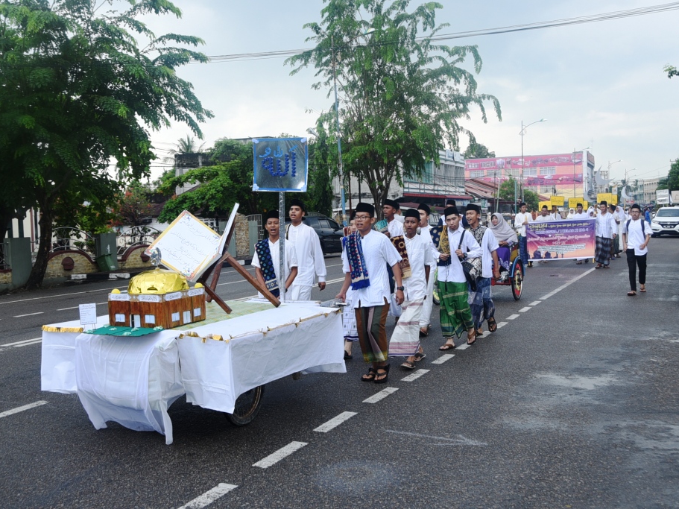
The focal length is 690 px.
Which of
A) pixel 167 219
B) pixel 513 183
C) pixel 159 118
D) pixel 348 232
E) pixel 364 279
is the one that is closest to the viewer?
pixel 364 279

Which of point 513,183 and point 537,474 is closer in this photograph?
point 537,474

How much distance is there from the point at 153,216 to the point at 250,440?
130 ft

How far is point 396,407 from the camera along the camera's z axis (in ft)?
19.0

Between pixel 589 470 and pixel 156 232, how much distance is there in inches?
884

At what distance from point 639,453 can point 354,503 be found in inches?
82.6

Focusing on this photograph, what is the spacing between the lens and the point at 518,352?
26.7ft

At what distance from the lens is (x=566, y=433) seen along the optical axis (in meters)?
5.09

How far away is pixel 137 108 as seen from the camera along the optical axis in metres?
17.6

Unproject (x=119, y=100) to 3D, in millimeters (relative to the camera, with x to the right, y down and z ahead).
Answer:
(-5543, -3872, 17254)

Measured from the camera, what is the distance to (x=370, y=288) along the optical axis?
6.66 meters

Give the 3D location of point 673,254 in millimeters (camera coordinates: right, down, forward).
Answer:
(11939, -1, 24742)

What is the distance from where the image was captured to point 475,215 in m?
9.06

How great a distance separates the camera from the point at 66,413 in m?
5.73

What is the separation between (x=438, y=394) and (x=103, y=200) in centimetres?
1659

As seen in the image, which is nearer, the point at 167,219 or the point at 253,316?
the point at 253,316

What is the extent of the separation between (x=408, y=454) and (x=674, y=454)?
1784 millimetres

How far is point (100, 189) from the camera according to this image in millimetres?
19067

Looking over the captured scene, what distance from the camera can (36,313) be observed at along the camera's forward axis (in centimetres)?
1297

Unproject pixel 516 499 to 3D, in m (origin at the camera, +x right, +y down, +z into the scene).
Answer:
(1.00, 1.39, 3.91)

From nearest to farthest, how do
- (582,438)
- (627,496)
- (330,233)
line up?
(627,496) < (582,438) < (330,233)

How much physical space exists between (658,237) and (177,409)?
38.8 metres
